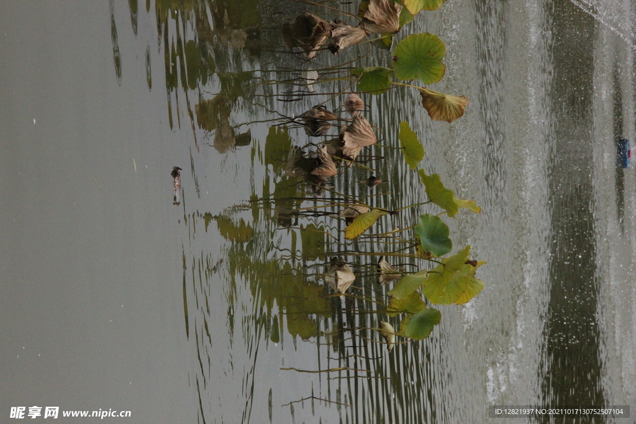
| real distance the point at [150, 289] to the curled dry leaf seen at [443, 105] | 2.0m |
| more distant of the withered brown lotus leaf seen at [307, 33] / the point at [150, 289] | the withered brown lotus leaf seen at [307, 33] |
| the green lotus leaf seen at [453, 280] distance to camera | 4.0m |
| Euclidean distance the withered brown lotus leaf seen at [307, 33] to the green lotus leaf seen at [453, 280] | 1.8m |
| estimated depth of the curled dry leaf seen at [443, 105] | 4.0m |
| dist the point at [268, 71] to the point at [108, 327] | 1.9m |
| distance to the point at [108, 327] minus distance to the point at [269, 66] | -1.0m |
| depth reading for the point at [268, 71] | 4.2m |
